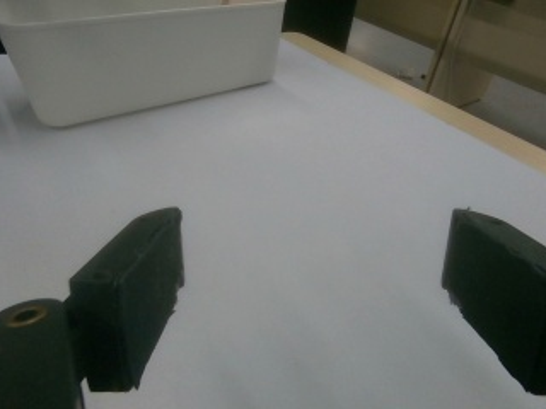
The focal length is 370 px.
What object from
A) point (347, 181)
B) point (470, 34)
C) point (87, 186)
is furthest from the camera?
point (470, 34)

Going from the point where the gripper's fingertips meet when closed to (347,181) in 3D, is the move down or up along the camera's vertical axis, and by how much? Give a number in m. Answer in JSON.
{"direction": "up", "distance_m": 0.029}

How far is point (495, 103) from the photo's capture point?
206.1cm

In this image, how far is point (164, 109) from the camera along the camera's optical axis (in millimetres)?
386

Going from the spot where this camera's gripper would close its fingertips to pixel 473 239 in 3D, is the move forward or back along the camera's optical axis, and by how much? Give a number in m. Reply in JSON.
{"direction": "back", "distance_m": 0.029}

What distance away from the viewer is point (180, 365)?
0.192 m

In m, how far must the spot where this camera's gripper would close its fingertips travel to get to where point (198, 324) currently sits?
0.126

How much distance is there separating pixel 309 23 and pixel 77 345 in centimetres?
133.0

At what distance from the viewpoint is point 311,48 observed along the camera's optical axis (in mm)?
635

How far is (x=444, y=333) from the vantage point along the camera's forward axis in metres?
0.216

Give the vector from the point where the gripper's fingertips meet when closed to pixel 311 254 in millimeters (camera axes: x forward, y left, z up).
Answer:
(143, -16, -26)

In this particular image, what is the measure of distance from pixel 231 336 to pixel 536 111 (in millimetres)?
2419

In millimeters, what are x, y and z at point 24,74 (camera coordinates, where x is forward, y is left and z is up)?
(310, 208, 109)

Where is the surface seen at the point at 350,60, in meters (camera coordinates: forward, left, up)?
(0.598, -0.126, 0.234)

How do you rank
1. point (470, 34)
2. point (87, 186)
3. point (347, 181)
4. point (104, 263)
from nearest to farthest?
point (104, 263)
point (87, 186)
point (347, 181)
point (470, 34)

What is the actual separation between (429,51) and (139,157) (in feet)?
8.595

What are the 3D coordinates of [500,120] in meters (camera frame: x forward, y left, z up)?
(1.913, -1.195, 0.443)

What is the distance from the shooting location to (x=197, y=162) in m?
0.326

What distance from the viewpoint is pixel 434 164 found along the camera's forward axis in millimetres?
351

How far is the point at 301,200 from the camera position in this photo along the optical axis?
298 millimetres

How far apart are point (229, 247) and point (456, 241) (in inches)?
7.18

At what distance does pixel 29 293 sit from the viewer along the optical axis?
217 mm

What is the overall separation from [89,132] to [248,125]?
150mm

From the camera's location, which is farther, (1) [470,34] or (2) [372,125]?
(1) [470,34]

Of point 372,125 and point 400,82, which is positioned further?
point 400,82

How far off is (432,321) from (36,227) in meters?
0.267

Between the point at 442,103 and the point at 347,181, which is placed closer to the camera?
the point at 347,181
